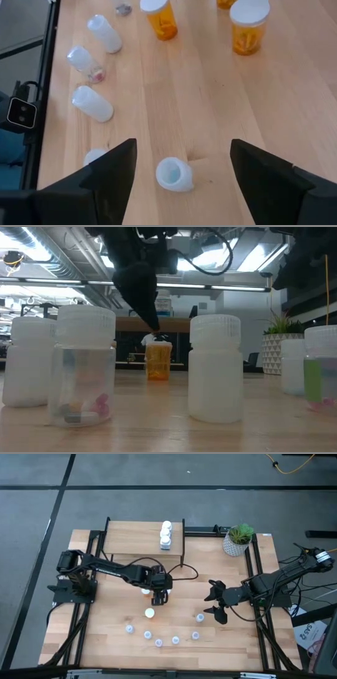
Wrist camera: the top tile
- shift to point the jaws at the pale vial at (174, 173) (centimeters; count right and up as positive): +0, -7
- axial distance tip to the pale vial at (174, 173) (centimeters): 7
